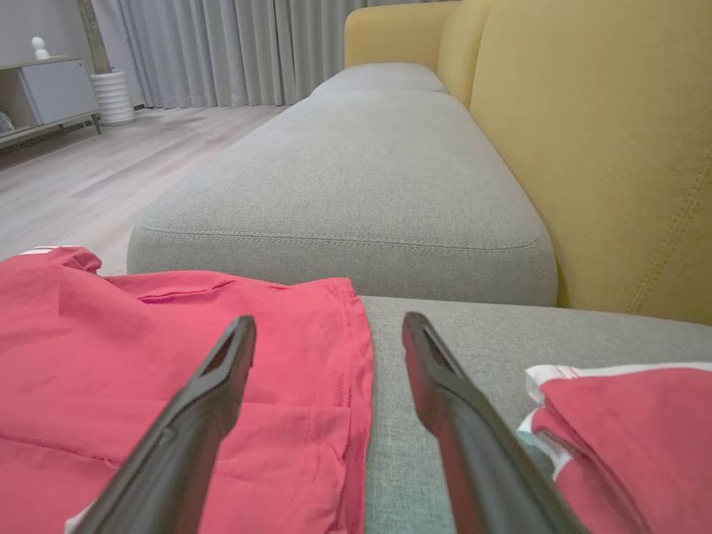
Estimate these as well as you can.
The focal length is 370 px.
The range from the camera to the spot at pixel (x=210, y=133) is 239.5 cm.
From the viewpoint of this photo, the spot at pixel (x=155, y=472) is 5.6 cm away.
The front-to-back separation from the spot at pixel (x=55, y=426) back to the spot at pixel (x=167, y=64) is 306.6 cm.
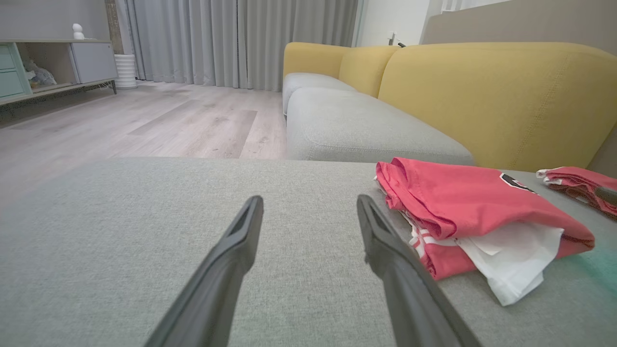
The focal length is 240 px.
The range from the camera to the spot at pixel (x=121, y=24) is 255.8 cm.
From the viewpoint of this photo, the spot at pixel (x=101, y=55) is 203.1 cm away.
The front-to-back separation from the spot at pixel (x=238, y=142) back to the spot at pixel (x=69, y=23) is 48.3 cm.
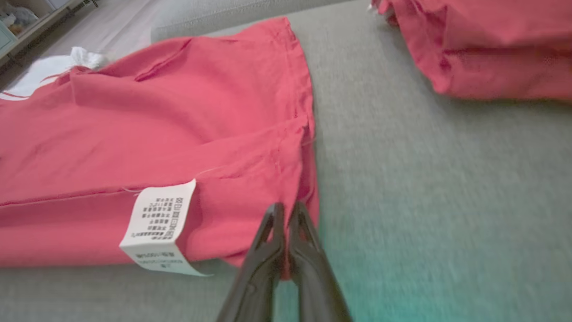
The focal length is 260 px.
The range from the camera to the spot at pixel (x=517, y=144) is 12.9 cm.
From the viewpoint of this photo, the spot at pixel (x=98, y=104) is 21.5 cm away.
